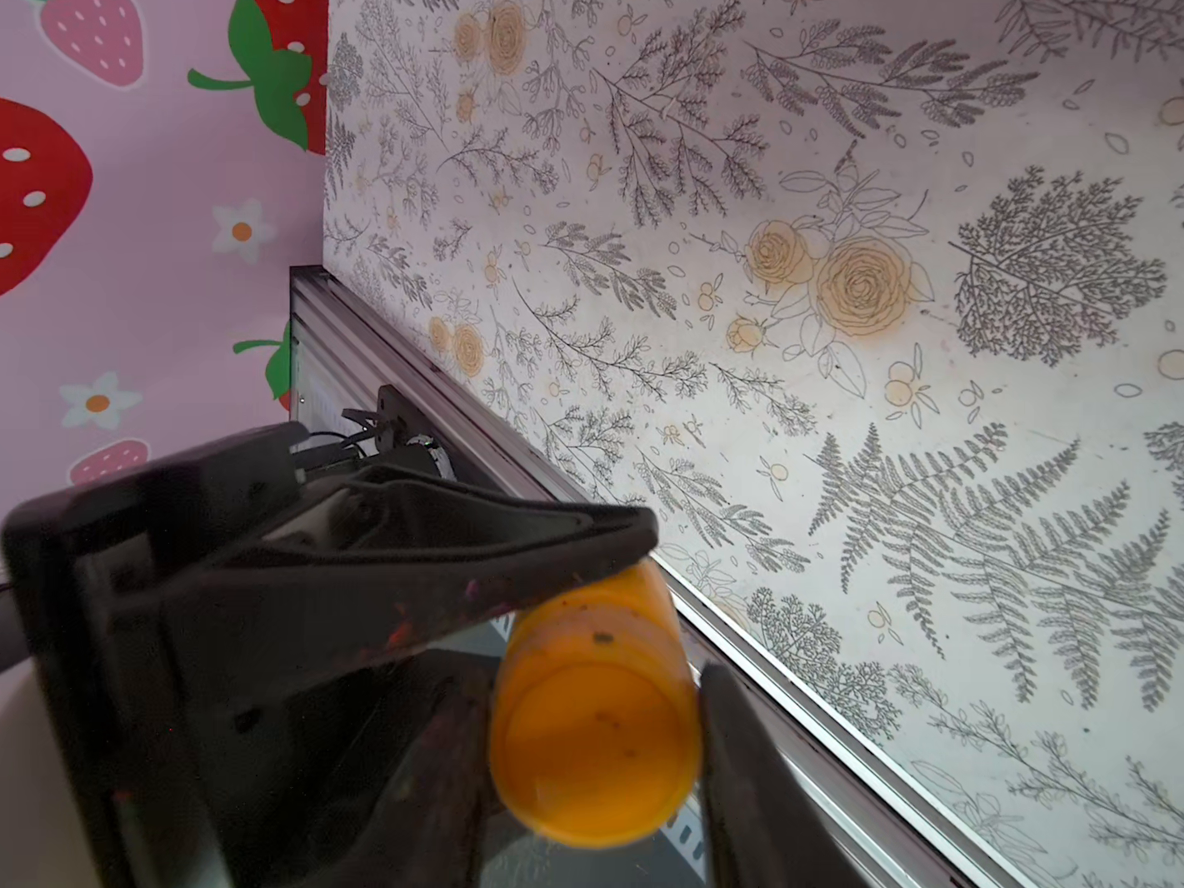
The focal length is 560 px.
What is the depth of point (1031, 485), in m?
0.209
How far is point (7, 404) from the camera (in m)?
0.509
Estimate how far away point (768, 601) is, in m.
0.295
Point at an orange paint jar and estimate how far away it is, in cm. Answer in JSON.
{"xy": [596, 699], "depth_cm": 8.3}
